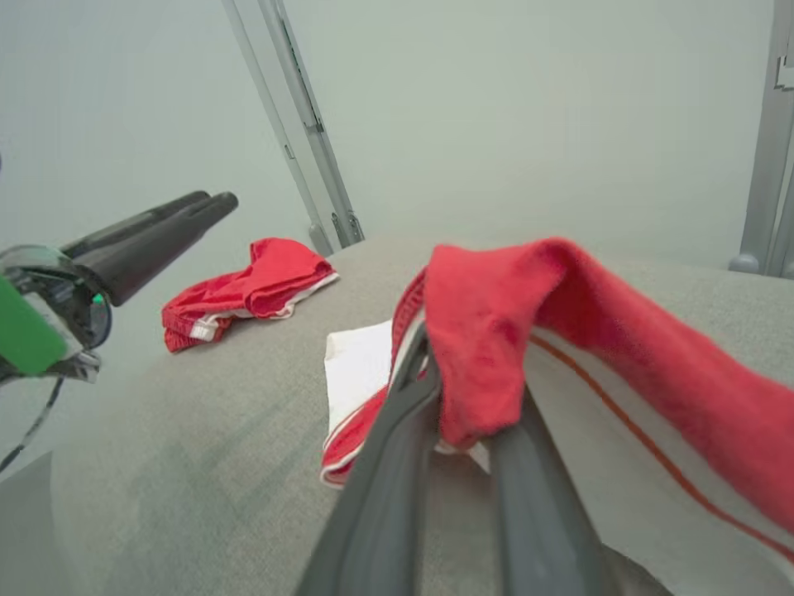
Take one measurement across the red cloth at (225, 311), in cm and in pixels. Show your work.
Physical span ≈ 19.1 cm
Opposite edges: (170, 350), (311, 251)
Span in pixels = √((311 − 170)² + (350 − 251)²) = 172 px
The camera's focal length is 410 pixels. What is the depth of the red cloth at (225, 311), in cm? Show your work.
Distance = focal length × physical span / span in pixels = 410 × 19.1 / 172 = 45.5 cm
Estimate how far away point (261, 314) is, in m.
0.45
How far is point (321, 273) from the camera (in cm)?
49.2
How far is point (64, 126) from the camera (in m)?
0.73
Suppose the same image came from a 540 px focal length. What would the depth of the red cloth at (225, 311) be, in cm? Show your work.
Distance = focal length × physical span / span in pixels = 540 × 19.1 / 172 = 60.0 cm
